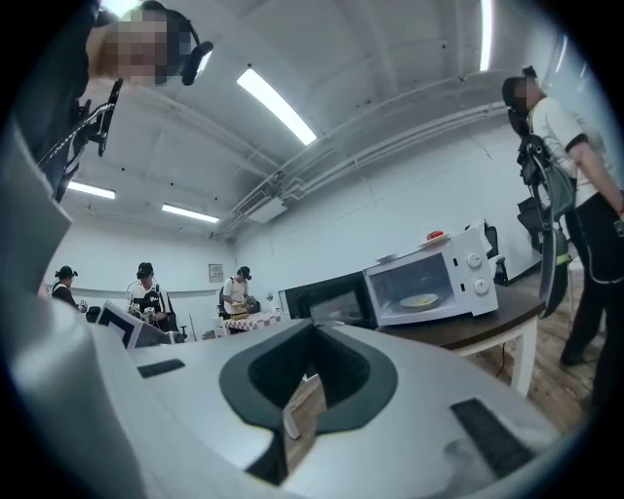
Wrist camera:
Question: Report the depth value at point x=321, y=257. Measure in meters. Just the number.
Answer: 2.874

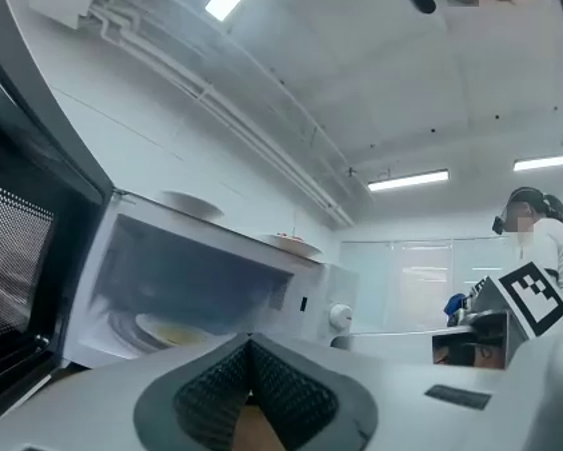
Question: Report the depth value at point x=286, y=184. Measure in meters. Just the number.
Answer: 3.418

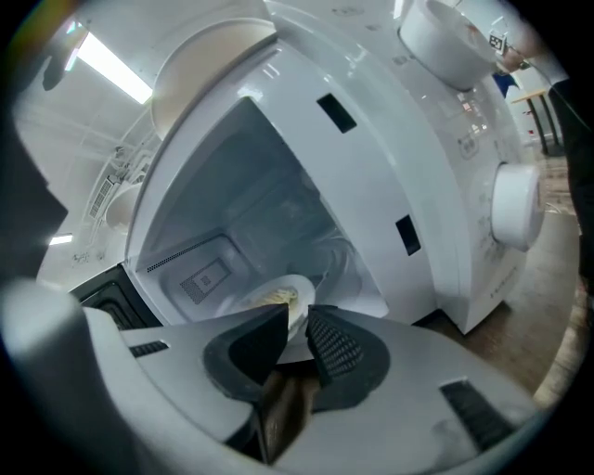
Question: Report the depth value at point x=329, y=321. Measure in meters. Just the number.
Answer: 0.079

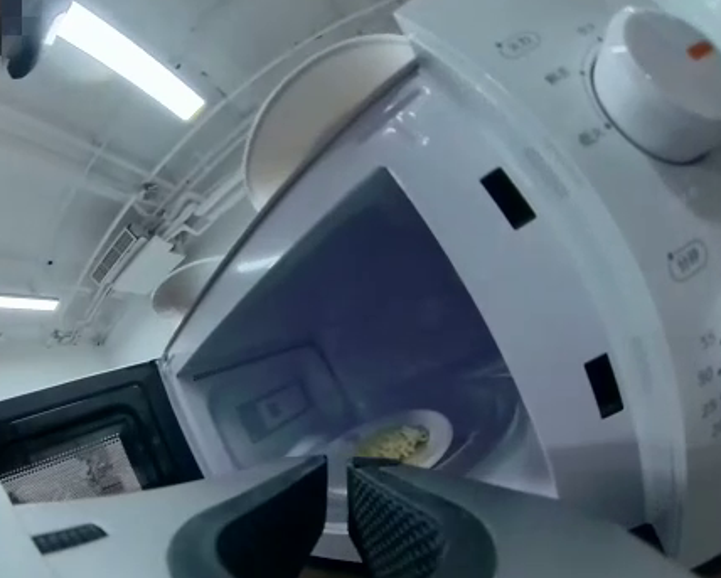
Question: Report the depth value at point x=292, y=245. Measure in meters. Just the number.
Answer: 0.136

